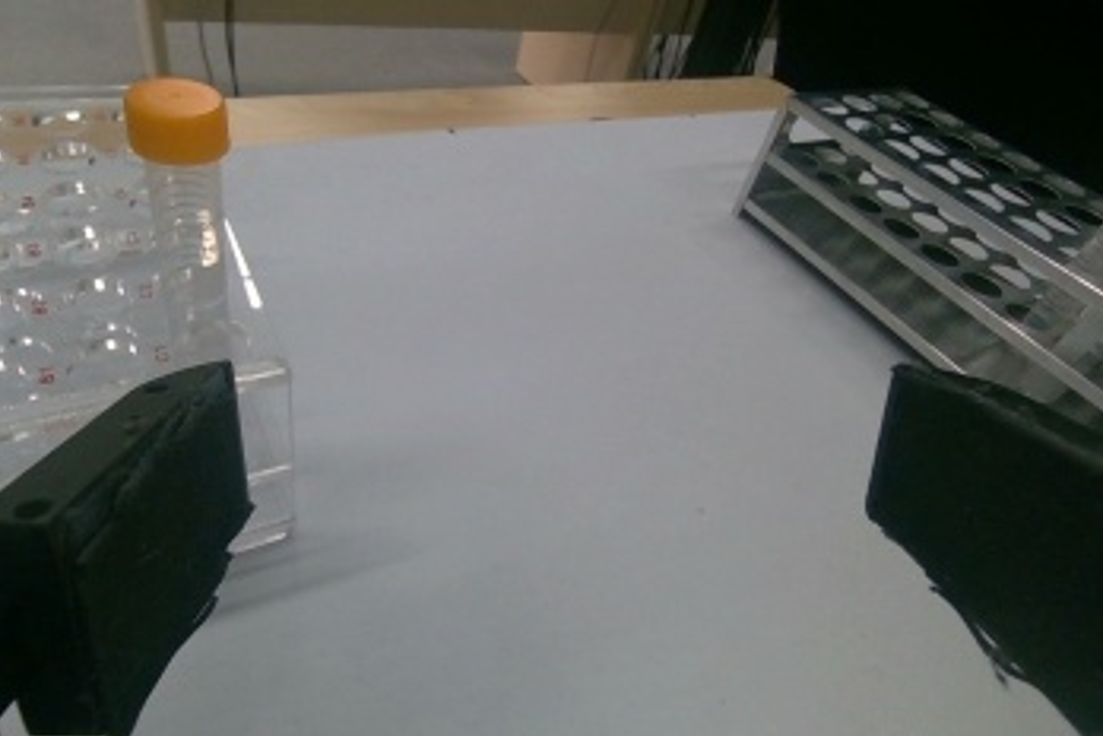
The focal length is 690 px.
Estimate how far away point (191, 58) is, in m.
1.44
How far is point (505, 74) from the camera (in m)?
2.24
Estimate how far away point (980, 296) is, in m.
0.30
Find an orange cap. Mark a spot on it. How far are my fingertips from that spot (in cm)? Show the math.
Where the fingertips would meet: pixel (542, 426), depth ≈ 11.4 cm
Orange cap: pixel (175, 106), depth ≈ 14.5 cm
Ahead = object depth - fingertip depth = 14.5 - 11.4 = 3.1 cm
Right of the fingertips ≈ -7.5 cm
Down from the fingertips ≈ -6.6 cm
Distance = √(ahead² + right² + down²) = √(3.1² + (-7.5)² + (-6.6)²) = 10.5 cm
